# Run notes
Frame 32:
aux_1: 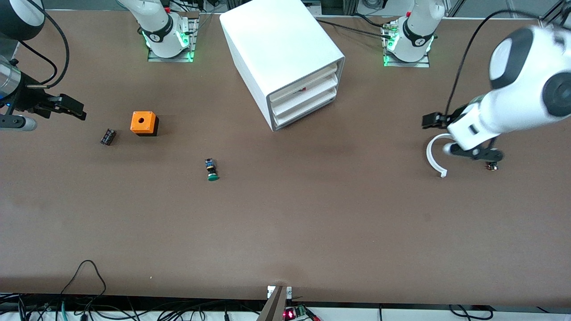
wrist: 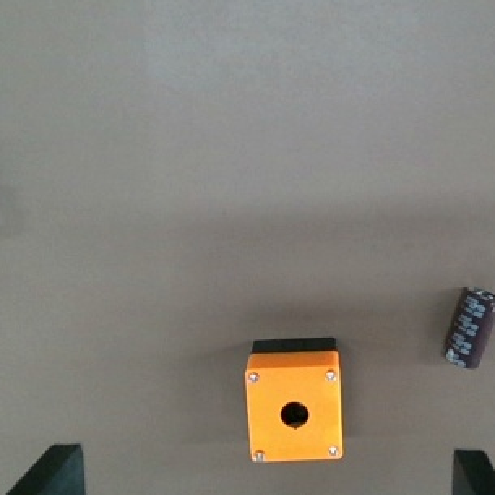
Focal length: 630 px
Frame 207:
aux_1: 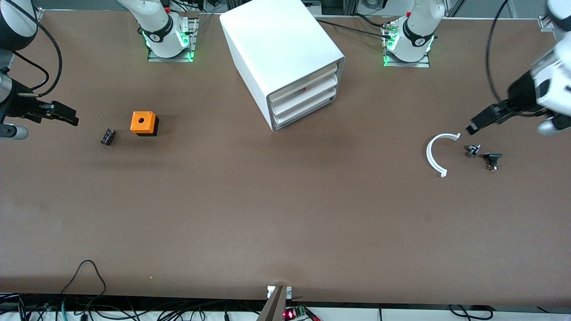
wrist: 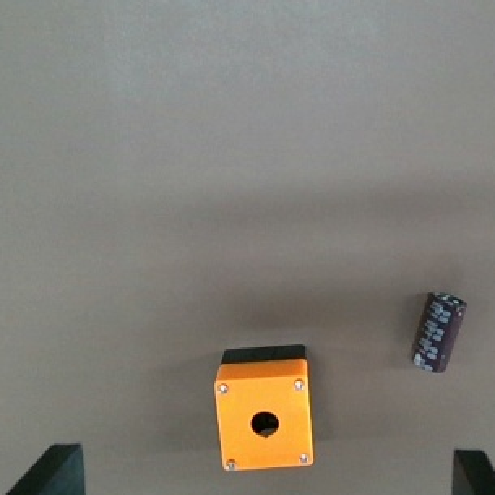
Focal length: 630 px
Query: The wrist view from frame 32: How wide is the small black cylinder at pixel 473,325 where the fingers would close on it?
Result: 0.033 metres
